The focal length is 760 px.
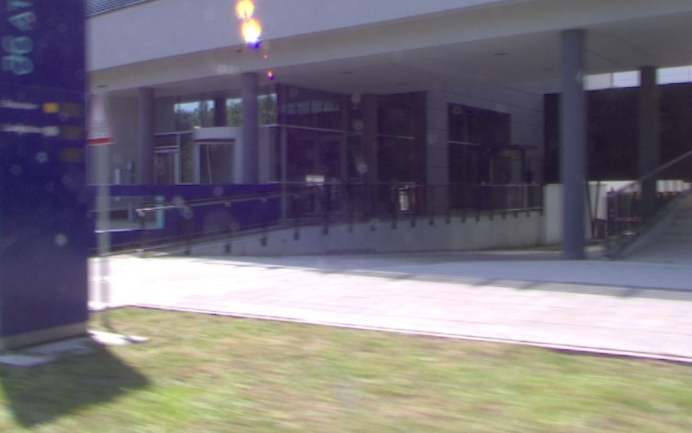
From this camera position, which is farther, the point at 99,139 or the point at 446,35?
the point at 446,35

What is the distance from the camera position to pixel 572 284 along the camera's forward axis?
10.0 meters

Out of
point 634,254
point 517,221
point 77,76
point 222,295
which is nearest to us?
point 77,76

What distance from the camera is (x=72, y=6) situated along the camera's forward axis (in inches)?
267

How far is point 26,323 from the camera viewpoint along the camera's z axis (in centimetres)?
641

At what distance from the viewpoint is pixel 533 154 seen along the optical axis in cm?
3374

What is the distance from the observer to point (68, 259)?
267 inches

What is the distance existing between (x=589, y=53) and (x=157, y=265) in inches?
422

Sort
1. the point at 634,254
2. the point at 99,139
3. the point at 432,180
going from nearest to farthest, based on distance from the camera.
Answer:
the point at 99,139 < the point at 634,254 < the point at 432,180

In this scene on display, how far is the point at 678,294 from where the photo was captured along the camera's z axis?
9.19 meters

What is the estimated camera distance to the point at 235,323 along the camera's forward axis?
7765 millimetres

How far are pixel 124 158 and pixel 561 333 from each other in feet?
65.2

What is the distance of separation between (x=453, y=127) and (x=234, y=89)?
1342cm

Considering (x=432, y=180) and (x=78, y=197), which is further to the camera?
(x=432, y=180)

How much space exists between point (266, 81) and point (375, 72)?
320cm

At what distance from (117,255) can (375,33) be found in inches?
290

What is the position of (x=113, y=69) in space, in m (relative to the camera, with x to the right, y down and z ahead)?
(-6.74, -4.09, 21.56)

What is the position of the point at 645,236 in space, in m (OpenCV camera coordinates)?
(6.06, 0.38, 16.00)

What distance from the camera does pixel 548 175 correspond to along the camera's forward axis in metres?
34.7

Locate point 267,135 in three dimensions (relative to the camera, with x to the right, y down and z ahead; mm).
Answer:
(-2260, -2222, 21557)

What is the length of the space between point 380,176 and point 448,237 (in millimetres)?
3866

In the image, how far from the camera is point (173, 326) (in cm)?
764

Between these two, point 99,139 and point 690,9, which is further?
point 690,9
